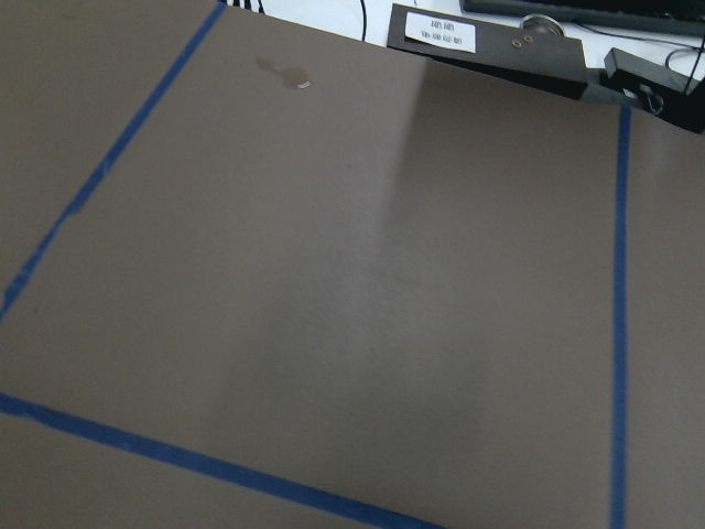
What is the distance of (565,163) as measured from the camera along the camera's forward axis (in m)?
0.444

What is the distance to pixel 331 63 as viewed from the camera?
0.472 metres

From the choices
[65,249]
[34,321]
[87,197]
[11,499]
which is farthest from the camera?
[87,197]

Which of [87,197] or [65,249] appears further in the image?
[87,197]

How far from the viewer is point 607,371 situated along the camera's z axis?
0.348m

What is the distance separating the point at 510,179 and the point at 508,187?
10 mm

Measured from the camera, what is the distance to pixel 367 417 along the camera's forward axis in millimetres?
314

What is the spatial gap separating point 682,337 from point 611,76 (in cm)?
34.5

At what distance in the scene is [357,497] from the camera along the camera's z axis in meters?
0.290

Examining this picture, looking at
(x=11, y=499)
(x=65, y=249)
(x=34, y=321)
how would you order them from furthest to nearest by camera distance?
(x=65, y=249), (x=34, y=321), (x=11, y=499)

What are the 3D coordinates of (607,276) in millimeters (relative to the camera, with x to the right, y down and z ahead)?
(194, 10, 389)

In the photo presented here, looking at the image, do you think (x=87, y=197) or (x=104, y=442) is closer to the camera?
(x=104, y=442)

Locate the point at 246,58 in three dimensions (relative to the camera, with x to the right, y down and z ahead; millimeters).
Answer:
(-98, -185, 461)

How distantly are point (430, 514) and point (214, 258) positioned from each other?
0.213m

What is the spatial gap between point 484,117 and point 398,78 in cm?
8.7

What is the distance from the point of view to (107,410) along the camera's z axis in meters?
0.297

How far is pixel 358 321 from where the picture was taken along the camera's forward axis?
0.345m

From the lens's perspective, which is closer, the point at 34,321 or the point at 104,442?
the point at 104,442

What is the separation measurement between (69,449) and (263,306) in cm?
13.6

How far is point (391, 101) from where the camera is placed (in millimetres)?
456

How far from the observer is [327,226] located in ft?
1.248

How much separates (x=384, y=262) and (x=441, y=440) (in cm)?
12.7

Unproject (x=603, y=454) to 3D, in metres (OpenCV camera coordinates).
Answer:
(0.157, 0.121, 0.320)
